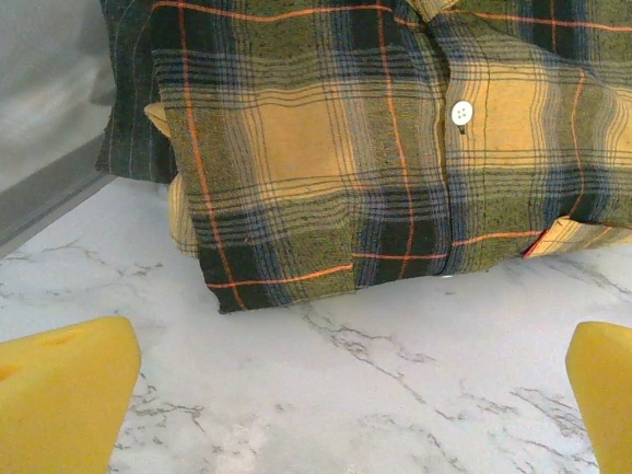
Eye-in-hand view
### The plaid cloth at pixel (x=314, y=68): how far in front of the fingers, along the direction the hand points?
The plaid cloth at pixel (x=314, y=68): 15 centimeters.

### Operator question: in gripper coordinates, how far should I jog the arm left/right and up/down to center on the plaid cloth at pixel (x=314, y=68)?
Go 2 centimeters to the left and 3 centimeters up.

